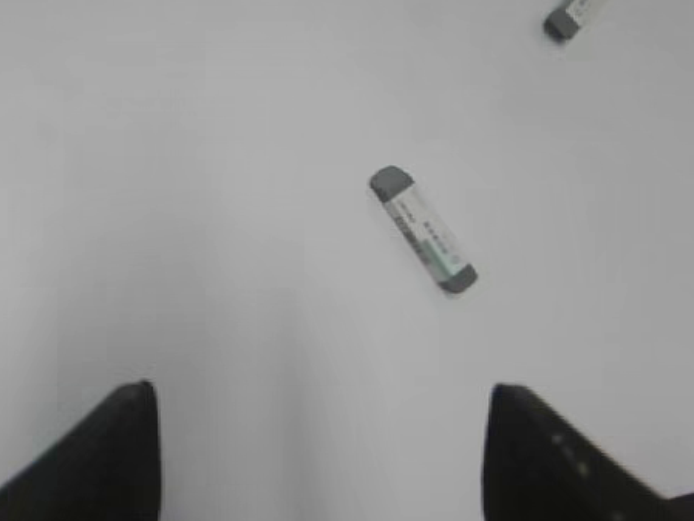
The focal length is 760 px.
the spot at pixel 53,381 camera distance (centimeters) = 28.6
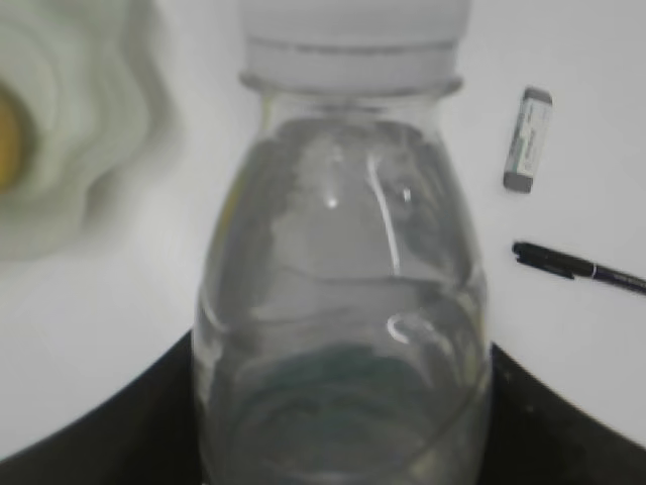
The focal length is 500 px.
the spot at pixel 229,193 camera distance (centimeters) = 30.1
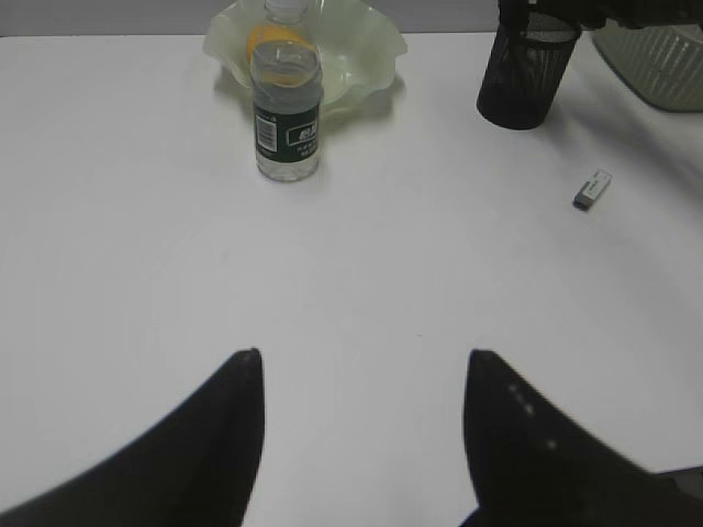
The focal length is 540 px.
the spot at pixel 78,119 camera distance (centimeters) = 54.4
